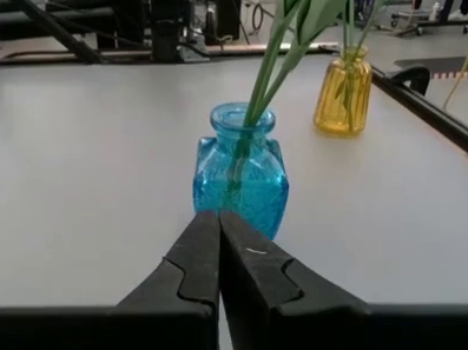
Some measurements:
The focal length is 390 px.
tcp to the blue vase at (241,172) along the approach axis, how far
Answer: 15.4 cm
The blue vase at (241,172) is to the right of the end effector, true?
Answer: Yes
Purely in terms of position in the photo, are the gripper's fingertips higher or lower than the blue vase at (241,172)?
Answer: Lower
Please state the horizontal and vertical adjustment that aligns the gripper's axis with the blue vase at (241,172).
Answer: Right by 3.0 cm, then down by 4.5 cm
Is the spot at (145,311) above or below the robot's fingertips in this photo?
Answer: Below
